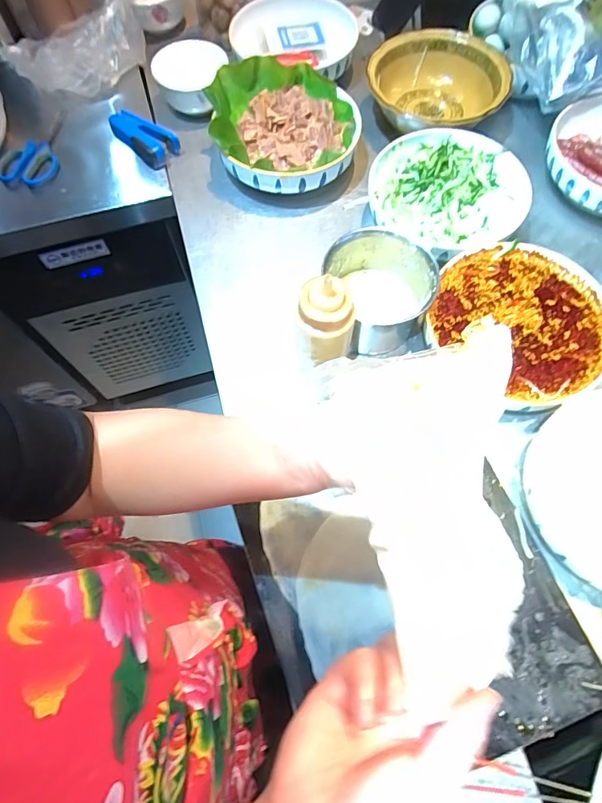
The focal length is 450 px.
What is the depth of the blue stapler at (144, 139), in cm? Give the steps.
Endpoints: (110, 115), (166, 165)
Real span ≈ 12.3 cm
Span in pixels = √((166 − 110)² + (165 − 115)²) = 75 px
Depth = focal length × real span / span in pixels = 450 × 12.3 / 75 = 73.8 cm
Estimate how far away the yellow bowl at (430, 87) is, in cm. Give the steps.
Endpoints: (367, 79), (512, 79)
Real span ≈ 24.8 cm
Span in pixels = 512 − 367 = 145 px
Depth = focal length × real span / span in pixels = 450 × 24.8 / 145 = 77.0 cm
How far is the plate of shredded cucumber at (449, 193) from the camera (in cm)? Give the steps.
Endpoints: (368, 193), (532, 193)
Real span ≈ 24.6 cm
Span in pixels = 532 − 368 = 164 px
Depth = focal length × real span / span in pixels = 450 × 24.6 / 164 = 67.5 cm
